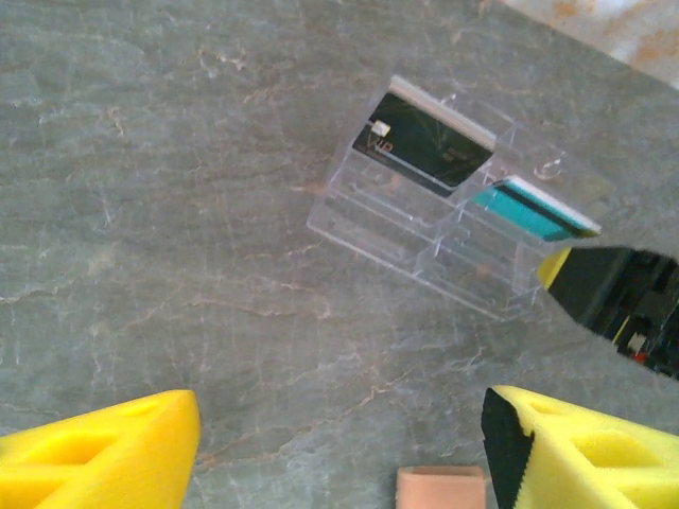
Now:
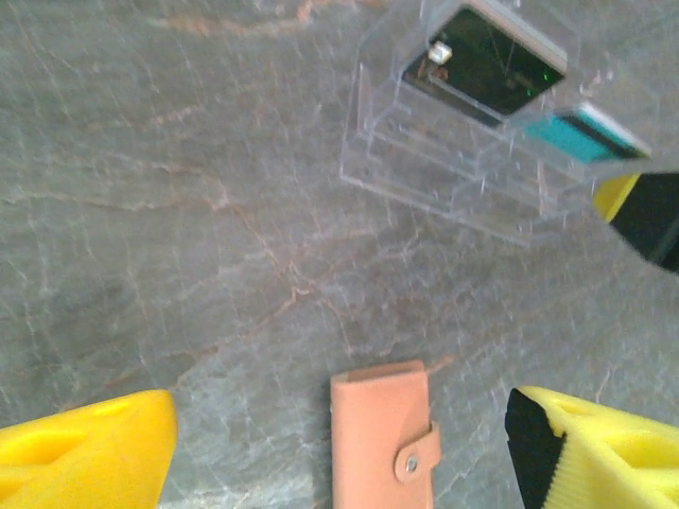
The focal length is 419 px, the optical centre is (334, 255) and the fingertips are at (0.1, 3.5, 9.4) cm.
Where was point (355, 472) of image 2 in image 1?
out of view
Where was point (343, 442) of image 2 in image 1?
out of view
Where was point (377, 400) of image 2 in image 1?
[436, 495]
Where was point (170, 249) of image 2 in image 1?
[286, 346]
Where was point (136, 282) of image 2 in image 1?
[260, 368]
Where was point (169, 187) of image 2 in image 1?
[290, 300]
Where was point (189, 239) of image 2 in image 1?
[299, 340]
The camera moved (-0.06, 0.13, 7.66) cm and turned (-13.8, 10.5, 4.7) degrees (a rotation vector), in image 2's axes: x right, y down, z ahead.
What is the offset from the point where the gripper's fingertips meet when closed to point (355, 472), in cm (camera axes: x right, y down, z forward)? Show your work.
Same point in image 1: out of view, so can't triangulate
Depth by eye ≈ 23.8 cm
Right of the camera ≈ 1.2 cm
Down from the camera ≈ 12.5 cm
From the fingertips = (right, down, depth) - fingertips = (1.2, 12.5, 23.8) - (0.1, 3.5, 9.4) = (1.1, 9.0, 14.4) cm
Would the fingertips close on that exact spot? no
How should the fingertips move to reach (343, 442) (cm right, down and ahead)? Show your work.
Same point in image 1: out of view, so can't triangulate
Depth by eye ≈ 23.7 cm
Right of the camera = (x - centre x) · depth / focal length = (343 - 334) · 23.7 / 419 = 0.5 cm
Down from the camera = (y - centre y) · depth / focal length = (442 - 255) · 23.7 / 419 = 10.6 cm
From the fingertips = (right, down, depth) - fingertips = (0.5, 10.6, 23.7) - (0.1, 3.5, 9.4) = (0.4, 7.1, 14.3) cm
Would the fingertips close on that exact spot? no
